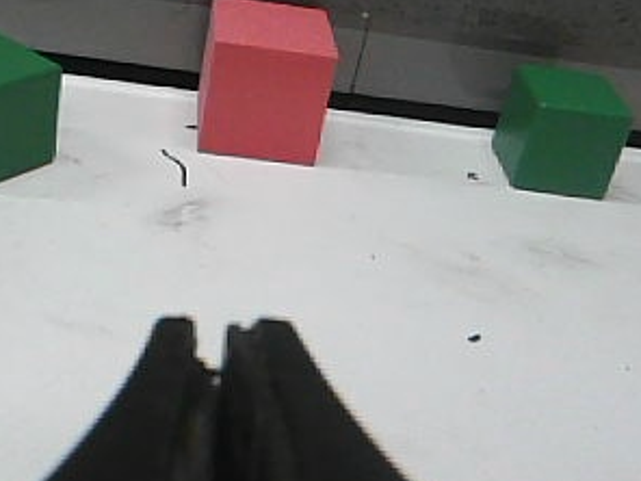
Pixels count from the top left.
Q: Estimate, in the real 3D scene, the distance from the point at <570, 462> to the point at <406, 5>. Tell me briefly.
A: Approximately 27 cm.
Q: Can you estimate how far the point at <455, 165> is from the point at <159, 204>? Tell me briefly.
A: Roughly 17 cm.
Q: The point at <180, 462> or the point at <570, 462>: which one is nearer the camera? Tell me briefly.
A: the point at <180, 462>
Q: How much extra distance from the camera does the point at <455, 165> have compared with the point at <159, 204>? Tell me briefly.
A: I'd say 9 cm.
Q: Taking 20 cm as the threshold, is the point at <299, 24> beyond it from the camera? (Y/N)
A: Y
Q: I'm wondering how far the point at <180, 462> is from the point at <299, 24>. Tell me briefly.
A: Straight line: 45 cm.
